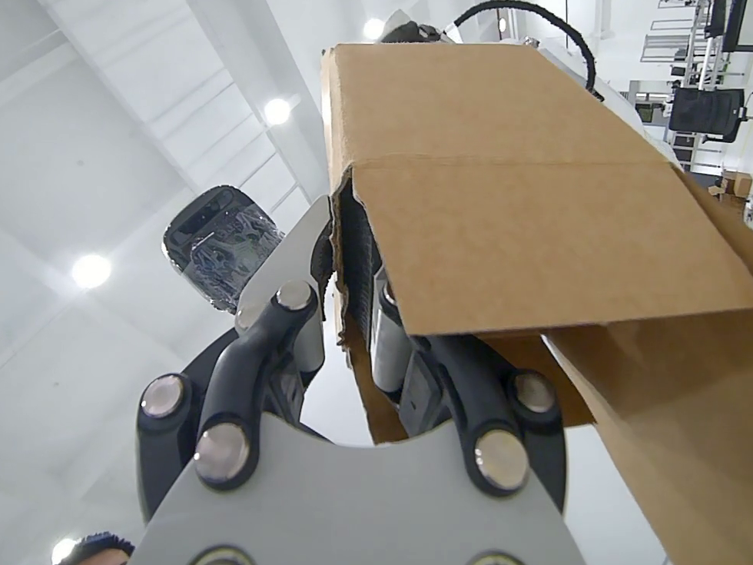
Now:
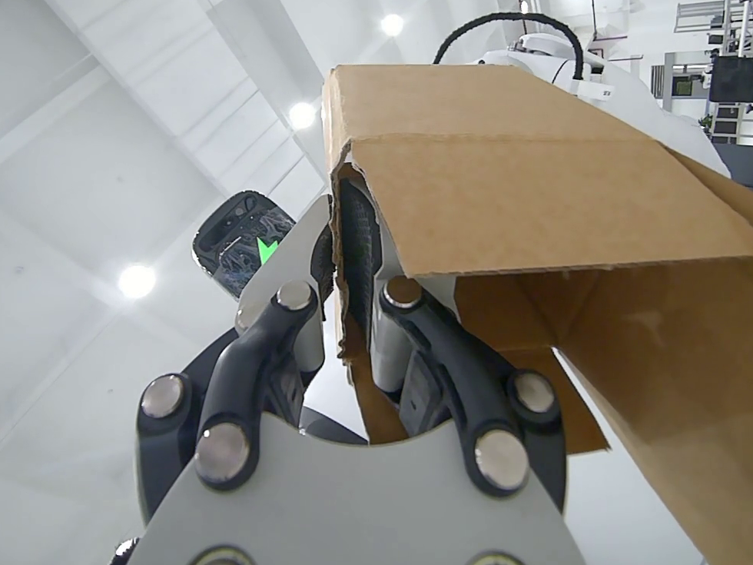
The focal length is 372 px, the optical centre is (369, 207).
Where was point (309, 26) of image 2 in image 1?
[290, 22]
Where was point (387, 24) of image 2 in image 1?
[369, 28]
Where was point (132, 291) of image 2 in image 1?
[85, 281]
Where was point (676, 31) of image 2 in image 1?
[642, 61]
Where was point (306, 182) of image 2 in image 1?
[277, 179]
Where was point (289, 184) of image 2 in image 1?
[259, 179]
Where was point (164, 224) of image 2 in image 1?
[124, 213]
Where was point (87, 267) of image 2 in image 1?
[38, 253]
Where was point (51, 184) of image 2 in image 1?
[5, 163]
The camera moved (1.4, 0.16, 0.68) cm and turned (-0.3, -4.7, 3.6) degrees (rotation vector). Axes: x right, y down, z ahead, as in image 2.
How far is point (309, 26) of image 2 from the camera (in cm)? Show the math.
Match in image 1: (290, 22)
Lens distortion: small
Without the rotation = (290, 22) rotated by (0.3, 4.7, -3.6) degrees = (310, 27)
Parallax in x = 310 − 309 = 1 px, too small to triangulate
Depth by eye ≈ 416.3 cm
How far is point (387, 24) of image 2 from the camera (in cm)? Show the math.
Match in image 1: (369, 28)
Lens distortion: small
Without the rotation = (369, 28) rotated by (0.3, 4.7, -3.6) degrees = (388, 25)
Parallax in x = 388 − 387 = 1 px, too small to triangulate
Depth by eye ≈ 494.8 cm
